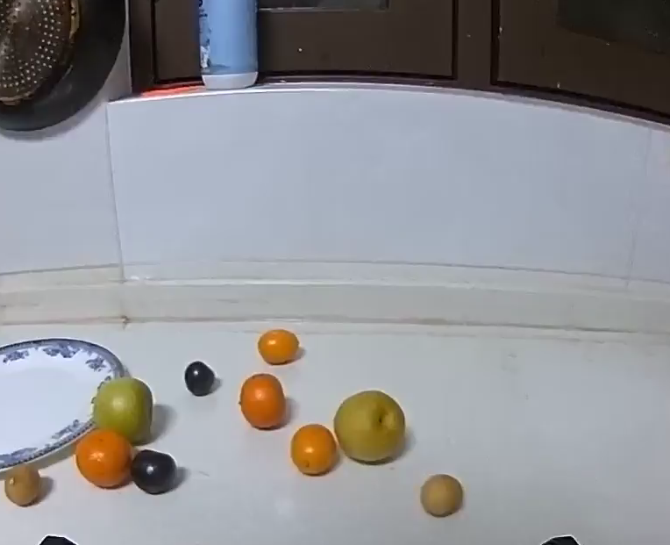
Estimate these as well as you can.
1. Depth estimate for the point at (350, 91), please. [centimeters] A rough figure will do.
It's 52 centimeters away.
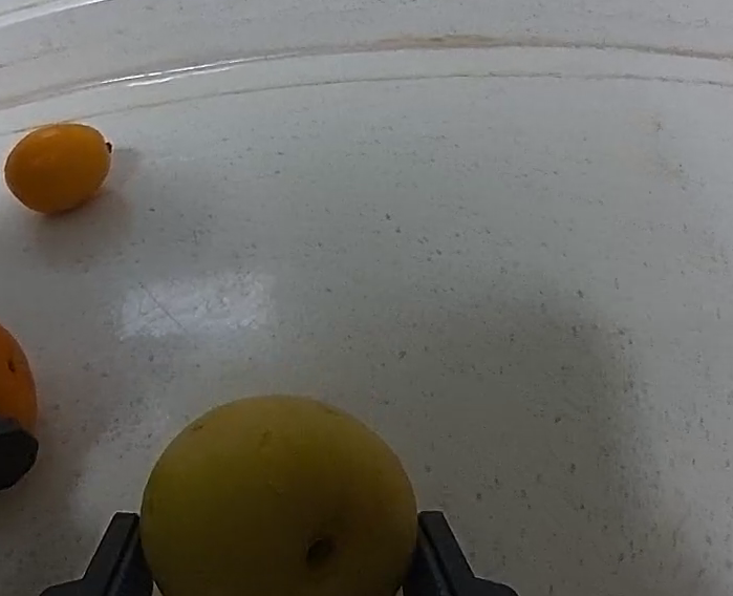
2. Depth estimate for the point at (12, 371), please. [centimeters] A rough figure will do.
It's 13 centimeters away.
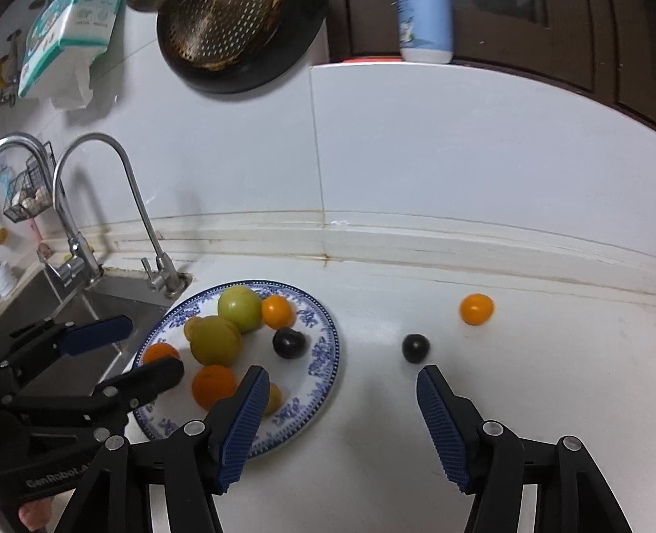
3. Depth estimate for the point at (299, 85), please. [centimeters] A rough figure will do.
It's 28 centimeters away.
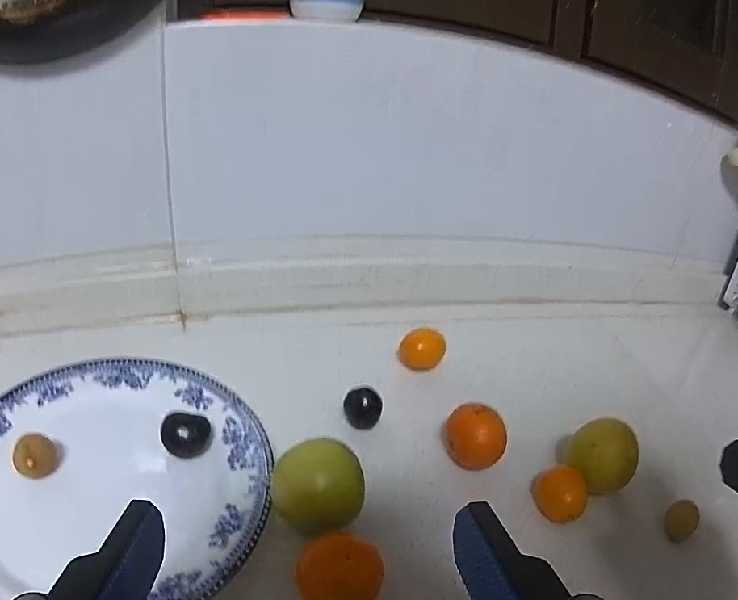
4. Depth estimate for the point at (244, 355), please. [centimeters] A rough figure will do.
It's 37 centimeters away.
